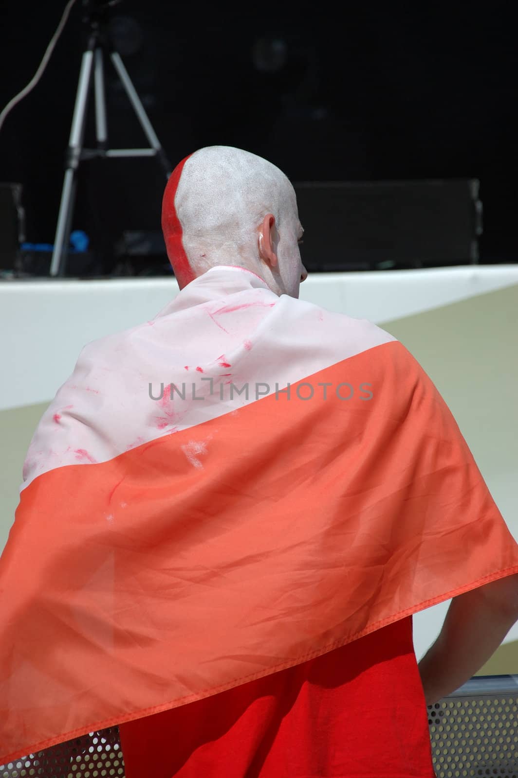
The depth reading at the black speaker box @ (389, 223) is 387 centimeters.
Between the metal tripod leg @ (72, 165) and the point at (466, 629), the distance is 234 centimeters.
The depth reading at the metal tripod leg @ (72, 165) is 394 centimeters.
